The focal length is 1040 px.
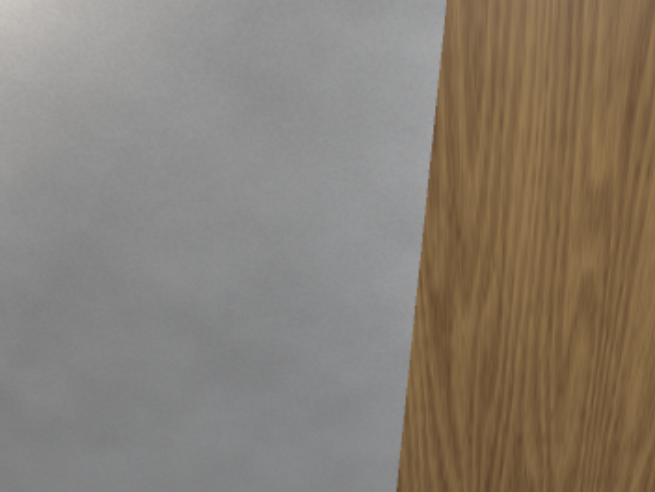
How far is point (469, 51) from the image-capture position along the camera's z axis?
1.199m

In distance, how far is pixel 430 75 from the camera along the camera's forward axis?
206 millimetres

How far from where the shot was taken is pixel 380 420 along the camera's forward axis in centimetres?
27.3

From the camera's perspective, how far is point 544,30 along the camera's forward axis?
117.9 cm

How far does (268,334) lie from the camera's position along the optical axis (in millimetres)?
254

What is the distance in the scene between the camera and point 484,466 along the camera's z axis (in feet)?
5.504

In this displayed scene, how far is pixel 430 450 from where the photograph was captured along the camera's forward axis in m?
1.656

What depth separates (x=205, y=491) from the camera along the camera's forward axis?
0.296 metres
